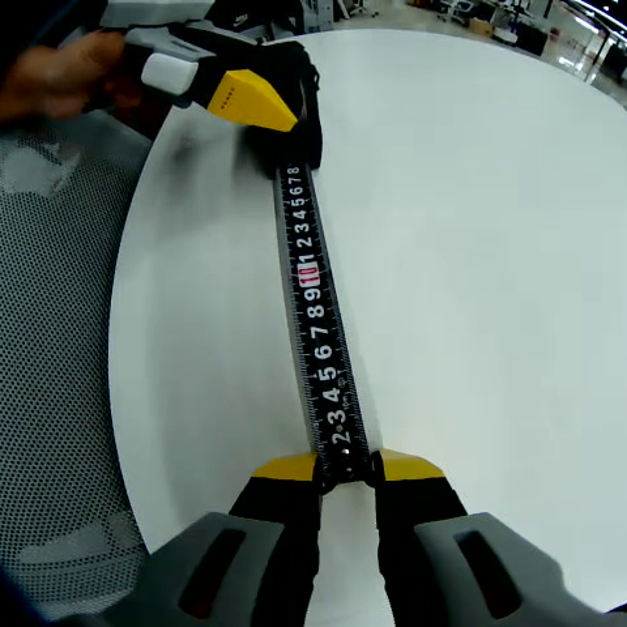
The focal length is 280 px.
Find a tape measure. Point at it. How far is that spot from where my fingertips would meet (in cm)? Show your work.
Where the fingertips would meet: pixel (348, 449), depth ≈ 12.5 cm
Tape measure: pixel (318, 333), depth ≈ 12.7 cm
Forward = object depth − fingertip depth = 12.7 − 12.5 = 0.2 cm
Right of the fingertips ≈ -1.4 cm
Down from the fingertips ≈ -5.7 cm
Straight-line distance = √(forward² + right² + down²) = √(0.2² + (-1.4)² + (-5.7)²) = 5.9 cm
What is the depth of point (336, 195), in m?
0.166
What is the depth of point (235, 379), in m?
0.138
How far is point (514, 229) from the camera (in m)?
0.155
